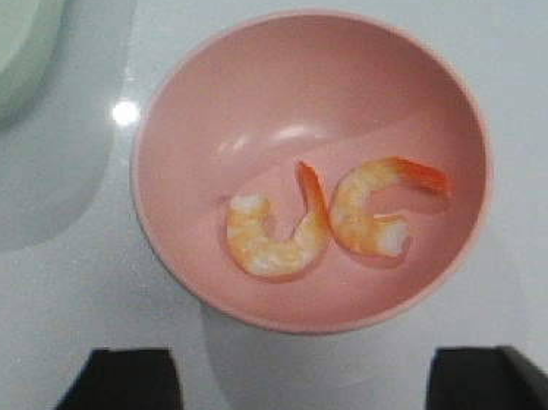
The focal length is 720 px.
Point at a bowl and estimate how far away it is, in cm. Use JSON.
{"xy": [331, 90], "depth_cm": 32.4}
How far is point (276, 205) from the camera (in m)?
0.321
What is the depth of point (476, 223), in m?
0.263
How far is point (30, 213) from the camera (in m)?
0.334
